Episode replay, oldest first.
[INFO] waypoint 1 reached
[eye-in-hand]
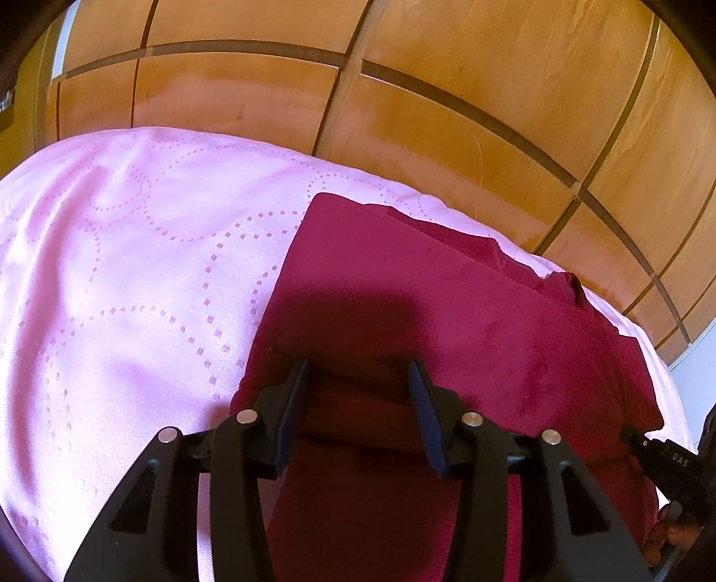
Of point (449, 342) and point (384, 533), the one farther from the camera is point (449, 342).
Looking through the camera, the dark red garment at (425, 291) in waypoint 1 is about 161 mm away.
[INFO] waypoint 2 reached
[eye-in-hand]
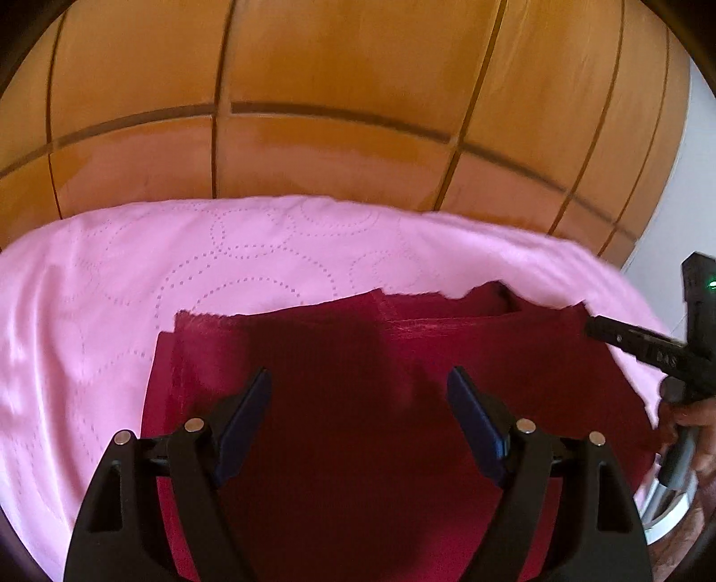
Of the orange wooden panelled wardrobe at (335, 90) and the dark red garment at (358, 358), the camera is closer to the dark red garment.
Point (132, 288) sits 196 mm from the camera.
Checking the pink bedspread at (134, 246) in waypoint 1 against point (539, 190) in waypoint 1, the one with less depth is the pink bedspread at (134, 246) in waypoint 1.
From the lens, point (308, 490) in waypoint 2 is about 125 mm away.
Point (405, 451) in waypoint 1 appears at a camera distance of 109 mm.
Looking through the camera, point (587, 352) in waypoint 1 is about 173 mm away.
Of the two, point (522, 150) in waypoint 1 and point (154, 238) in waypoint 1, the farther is point (522, 150) in waypoint 1.
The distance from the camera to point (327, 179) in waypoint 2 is 389 mm.
